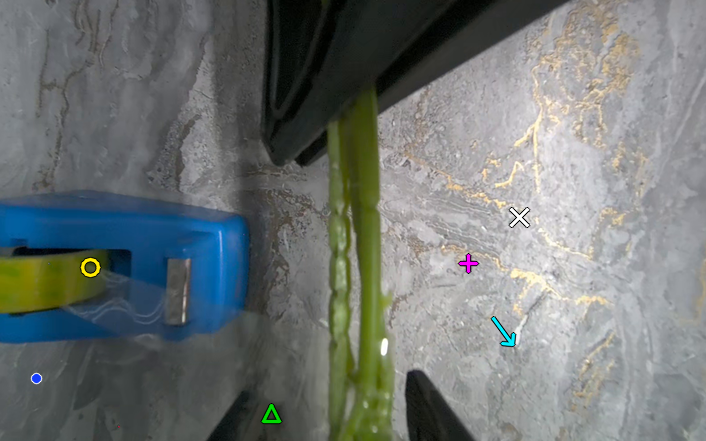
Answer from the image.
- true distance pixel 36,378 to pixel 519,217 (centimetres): 27.8
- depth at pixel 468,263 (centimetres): 15.0
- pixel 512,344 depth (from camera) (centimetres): 15.4
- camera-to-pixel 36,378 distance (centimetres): 17.3
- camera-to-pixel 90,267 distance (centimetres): 11.4
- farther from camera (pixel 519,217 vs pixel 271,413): pixel 519,217
